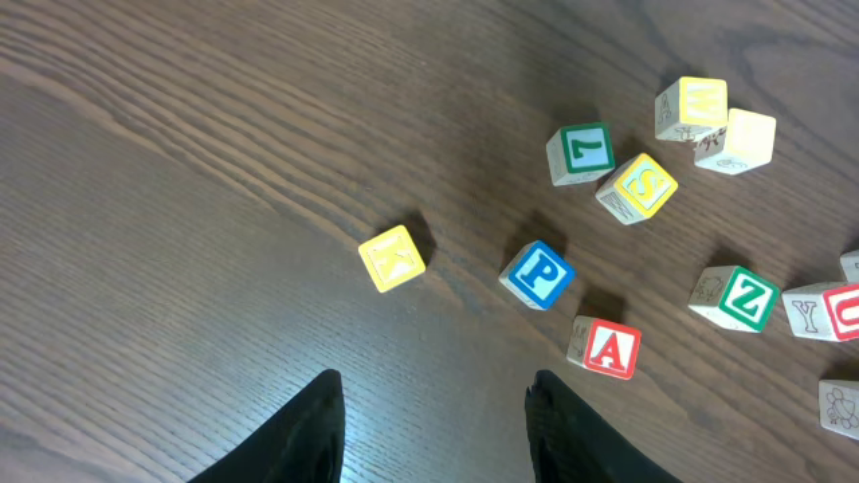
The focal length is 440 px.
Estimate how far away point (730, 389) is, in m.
0.278
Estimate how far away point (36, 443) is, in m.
0.262
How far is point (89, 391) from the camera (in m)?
0.266
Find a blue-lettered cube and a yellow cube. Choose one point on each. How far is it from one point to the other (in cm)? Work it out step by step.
Blue-lettered cube: pixel (580, 153), depth ≈ 26.1 cm
Yellow cube: pixel (395, 266), depth ≈ 25.0 cm
Difference across the image ≈ 12.9 cm
Depth difference = 26.1 - 25.0 = 1.1 cm
Total distance = sqrt(difference across the image^2 + depth difference^2) = sqrt(12.9^2 + 1.1^2) = 12.9 cm
